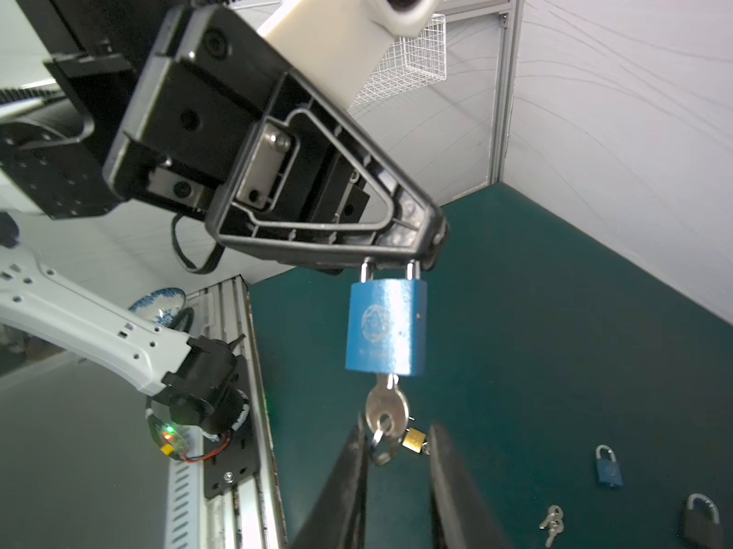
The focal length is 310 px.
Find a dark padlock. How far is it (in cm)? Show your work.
Pixel: (701, 524)
Endpoints: (682, 521), (719, 521)
Apparent size = 719 - 682 = 37 px
True size ≈ 3.8 cm
Distance = focal length · true size / apparent size = 310 · 3.8 / 37 = 31.8 cm
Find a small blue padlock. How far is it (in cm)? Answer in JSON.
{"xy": [387, 304], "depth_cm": 8.6}
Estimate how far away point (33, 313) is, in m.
0.296
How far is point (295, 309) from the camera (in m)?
0.629
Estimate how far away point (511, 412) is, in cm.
44.3
